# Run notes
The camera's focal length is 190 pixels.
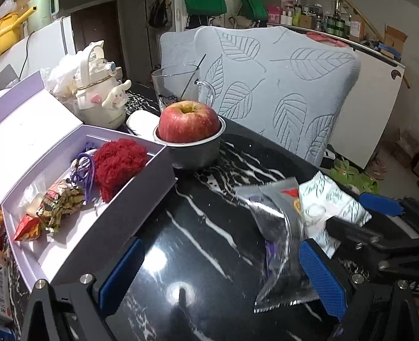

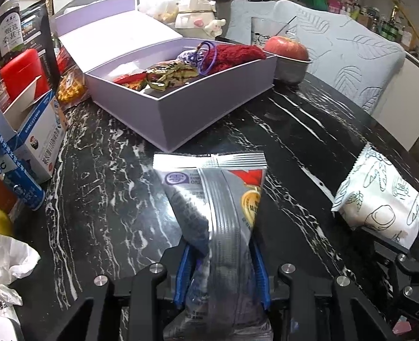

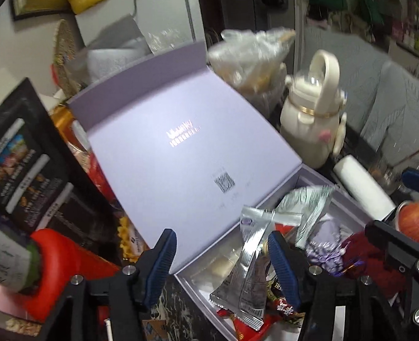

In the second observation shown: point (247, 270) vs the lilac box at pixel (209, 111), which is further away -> lilac box at pixel (209, 111)
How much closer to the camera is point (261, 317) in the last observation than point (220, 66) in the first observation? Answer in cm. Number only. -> 33.0
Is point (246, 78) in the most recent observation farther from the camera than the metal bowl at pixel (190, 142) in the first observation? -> yes
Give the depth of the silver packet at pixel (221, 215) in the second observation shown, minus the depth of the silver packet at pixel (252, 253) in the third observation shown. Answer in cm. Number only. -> -8.0
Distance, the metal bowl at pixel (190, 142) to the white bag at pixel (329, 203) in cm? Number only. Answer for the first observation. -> 16.6
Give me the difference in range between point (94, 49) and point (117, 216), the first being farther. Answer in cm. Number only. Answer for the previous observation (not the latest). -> 11.7
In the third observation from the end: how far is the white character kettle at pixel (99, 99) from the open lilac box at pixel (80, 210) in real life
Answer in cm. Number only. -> 21.0
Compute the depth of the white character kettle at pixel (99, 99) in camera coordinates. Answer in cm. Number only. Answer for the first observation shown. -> 29.8
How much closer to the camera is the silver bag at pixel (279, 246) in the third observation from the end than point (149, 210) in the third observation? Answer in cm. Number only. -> 6.2
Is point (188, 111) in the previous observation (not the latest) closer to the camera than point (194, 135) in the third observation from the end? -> yes
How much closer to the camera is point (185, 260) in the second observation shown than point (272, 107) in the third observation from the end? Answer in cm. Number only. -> 32.7
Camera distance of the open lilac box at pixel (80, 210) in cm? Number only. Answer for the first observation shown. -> 21.6
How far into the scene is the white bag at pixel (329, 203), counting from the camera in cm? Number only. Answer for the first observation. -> 15.8
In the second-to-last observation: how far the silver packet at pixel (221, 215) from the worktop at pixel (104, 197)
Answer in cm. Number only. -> 12.4
